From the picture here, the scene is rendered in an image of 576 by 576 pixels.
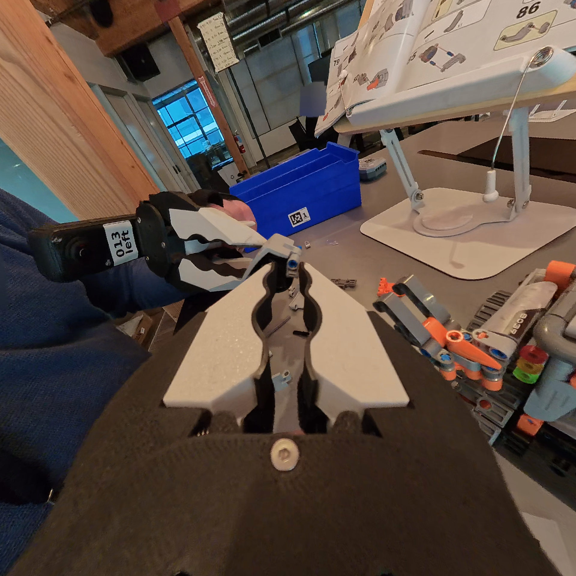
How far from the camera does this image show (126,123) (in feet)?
12.286

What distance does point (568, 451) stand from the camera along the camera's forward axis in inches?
4.74

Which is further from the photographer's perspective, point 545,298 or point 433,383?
point 545,298

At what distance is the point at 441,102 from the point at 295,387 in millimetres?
308

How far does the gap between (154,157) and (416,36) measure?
16.353 feet

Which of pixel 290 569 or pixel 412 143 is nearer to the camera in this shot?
pixel 290 569

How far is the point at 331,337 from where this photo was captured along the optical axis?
0.083 m

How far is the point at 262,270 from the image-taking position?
122 mm

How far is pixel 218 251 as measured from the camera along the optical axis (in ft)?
0.814

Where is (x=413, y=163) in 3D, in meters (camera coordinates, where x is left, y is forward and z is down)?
(-0.293, 0.563, -0.290)

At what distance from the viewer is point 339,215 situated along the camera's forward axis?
50.6 centimetres

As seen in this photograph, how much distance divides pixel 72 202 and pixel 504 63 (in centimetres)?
83.6

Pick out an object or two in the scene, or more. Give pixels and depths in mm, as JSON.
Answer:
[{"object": "blue bin", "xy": [299, 190], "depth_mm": 457}, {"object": "grey desk", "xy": [388, 252], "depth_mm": 355}, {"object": "white book stand", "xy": [467, 224], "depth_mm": 324}, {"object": "open instruction booklet", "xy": [436, 46], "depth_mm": 232}]

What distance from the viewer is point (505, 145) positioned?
46.5cm

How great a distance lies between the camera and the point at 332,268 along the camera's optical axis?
1.231 ft

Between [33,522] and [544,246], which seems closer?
[33,522]

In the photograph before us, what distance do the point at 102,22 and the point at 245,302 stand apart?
5.585 m

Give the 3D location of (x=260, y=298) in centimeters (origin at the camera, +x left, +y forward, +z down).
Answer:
(1.1, 10.1, 0.4)
